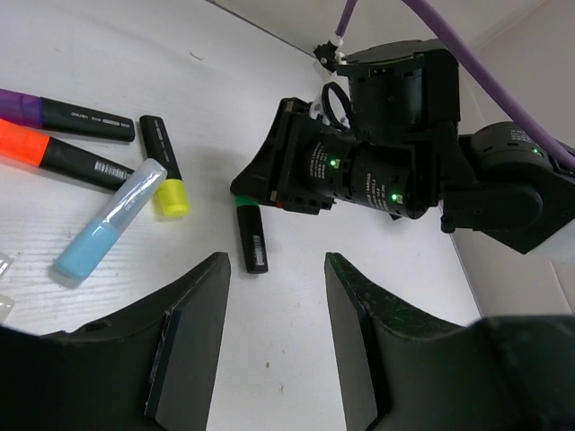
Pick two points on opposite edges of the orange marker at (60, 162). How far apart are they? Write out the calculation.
Real span ≈ 2.4 cm
Edges: (57, 173), (67, 144)
Span in the image = √((67 - 57)² + (173 - 144)²) = 31 px
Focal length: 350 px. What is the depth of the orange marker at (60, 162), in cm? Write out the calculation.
Distance from the camera = focal length × real span / span in the image = 350 × 2.4 / 31 = 27.1 cm
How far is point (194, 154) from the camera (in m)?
0.374
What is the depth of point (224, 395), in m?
0.297
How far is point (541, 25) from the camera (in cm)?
71.0
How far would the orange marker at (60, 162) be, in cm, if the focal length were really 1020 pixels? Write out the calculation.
Distance from the camera = focal length × real span / span in the image = 1020 × 2.4 / 31 = 79.0 cm
